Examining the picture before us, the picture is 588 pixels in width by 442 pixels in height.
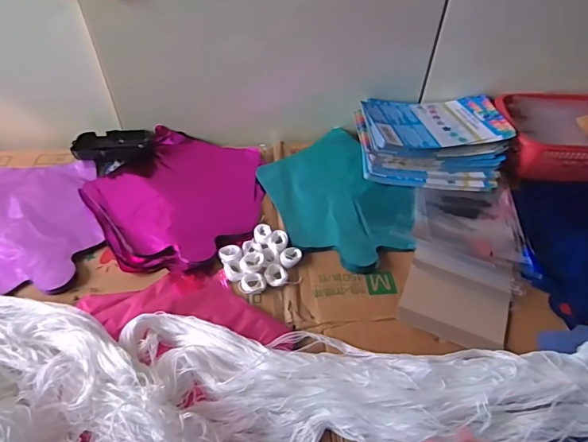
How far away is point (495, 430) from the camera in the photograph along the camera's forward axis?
1.391 ft

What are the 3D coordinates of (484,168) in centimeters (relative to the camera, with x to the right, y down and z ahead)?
(27.5, -7.5, 64.5)

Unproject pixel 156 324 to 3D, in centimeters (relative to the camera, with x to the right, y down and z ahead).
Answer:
(-14.3, 10.8, 46.3)

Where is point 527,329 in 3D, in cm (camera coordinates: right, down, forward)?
(26.3, 12.2, 50.2)

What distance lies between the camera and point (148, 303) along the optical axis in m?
0.500

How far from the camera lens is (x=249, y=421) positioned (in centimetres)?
41.4

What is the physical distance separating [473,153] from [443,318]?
25.5cm

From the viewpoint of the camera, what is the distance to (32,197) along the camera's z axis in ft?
2.028

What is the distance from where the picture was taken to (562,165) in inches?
25.23

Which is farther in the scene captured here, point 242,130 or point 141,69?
point 242,130

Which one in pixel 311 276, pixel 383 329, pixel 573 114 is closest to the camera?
pixel 383 329

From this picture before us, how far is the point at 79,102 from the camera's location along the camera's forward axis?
2.193 feet

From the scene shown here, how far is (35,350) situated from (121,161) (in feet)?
1.082

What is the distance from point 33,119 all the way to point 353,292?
54.3cm

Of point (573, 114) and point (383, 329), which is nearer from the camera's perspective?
point (383, 329)

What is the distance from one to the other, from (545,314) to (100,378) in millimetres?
483

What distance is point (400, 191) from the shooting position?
647mm

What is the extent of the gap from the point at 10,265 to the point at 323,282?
0.374m

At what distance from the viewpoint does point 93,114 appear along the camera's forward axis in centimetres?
68.0

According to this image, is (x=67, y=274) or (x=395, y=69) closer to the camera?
(x=67, y=274)

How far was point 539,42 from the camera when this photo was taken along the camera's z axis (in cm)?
67.4

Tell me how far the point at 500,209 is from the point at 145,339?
19.60 inches

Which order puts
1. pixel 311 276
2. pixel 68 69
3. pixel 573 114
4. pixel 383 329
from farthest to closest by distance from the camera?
1. pixel 573 114
2. pixel 68 69
3. pixel 311 276
4. pixel 383 329
